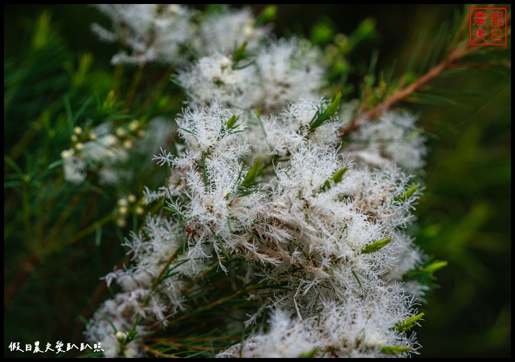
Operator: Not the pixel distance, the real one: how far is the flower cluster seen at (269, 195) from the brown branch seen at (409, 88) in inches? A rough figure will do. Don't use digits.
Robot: three inches
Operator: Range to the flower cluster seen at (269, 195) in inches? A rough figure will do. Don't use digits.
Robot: six inches
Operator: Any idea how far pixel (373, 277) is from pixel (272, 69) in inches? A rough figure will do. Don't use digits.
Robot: four inches
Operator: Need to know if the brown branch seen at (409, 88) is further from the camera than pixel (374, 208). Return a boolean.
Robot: true
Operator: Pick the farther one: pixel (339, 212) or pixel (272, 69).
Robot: pixel (272, 69)
